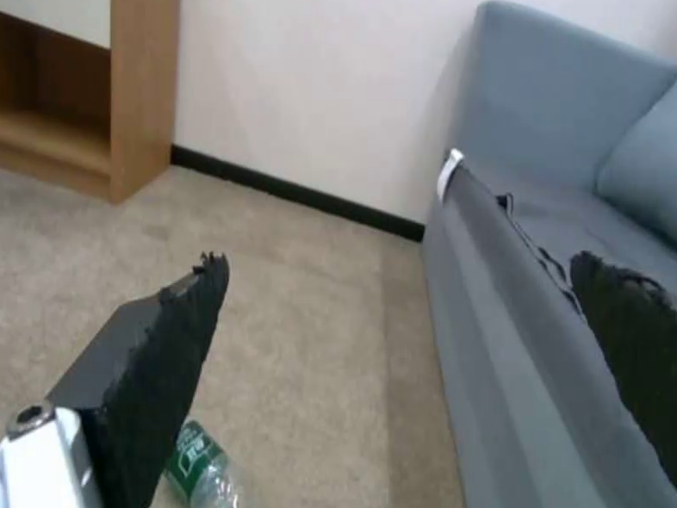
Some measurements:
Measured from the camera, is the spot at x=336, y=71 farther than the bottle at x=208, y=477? yes
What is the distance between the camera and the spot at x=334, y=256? 115.6 centimeters
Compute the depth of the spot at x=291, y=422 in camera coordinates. 66.5 centimeters
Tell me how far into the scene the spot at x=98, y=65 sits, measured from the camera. 125.6 centimeters
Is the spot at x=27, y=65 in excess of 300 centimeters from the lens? no
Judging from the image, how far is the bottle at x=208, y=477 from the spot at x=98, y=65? 110.2 centimeters
